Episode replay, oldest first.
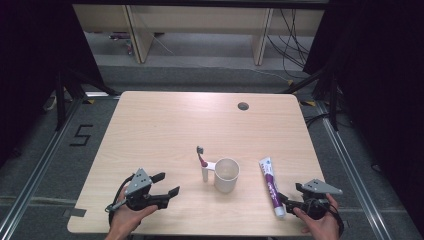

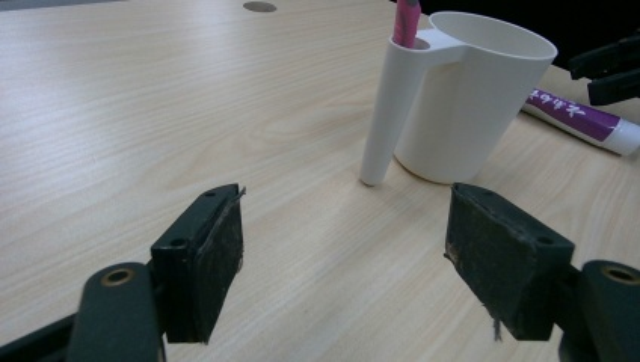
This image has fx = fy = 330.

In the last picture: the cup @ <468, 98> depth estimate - 19 cm
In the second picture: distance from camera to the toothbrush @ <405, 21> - 15 cm
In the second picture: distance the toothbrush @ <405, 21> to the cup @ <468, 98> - 7 cm
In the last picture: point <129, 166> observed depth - 21 cm
